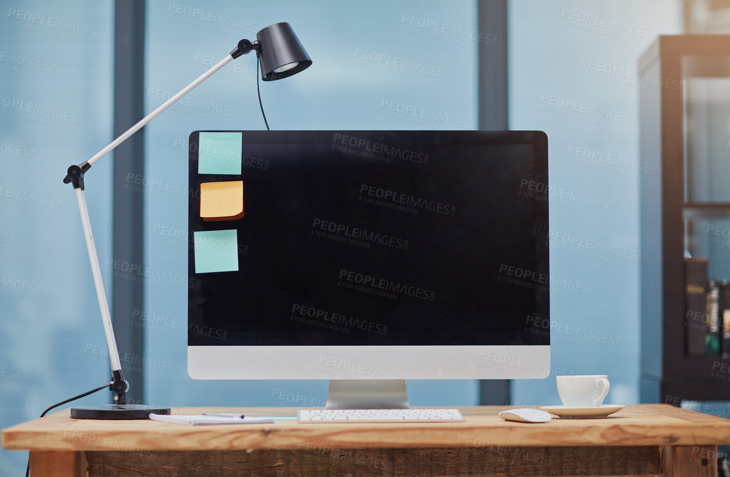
Question: the desk lamp located at (274, 67) or the white keyboard located at (378, 415) nearer to camera
Answer: That would be the white keyboard.

Question: Tell me: the computer monitor located at (369, 256) or the spot at (130, 162), which is nearer the camera?
Answer: The computer monitor located at (369, 256), by the look of it.

Question: Between the monitor stand located at (367, 394) and the spot at (62, 112), which is at greater depth?
Answer: The spot at (62, 112) is further.

Question: Report the depth value at the white saucer located at (584, 411). (in metres) Round it.
Answer: That's 1.3 meters.

Question: Distance between the desk lamp located at (274, 67) and the white saucer located at (584, 411) please
(in metres) Round it.
Answer: approx 0.8 meters

Question: how far is the monitor stand located at (367, 394) from the spot at (130, 162) in real life
(in metres) Round it.
Answer: roughly 0.9 meters

Question: Find the depth of the spot at (362, 271). (in metres) Round it.
Answer: About 1.3 meters from the camera.

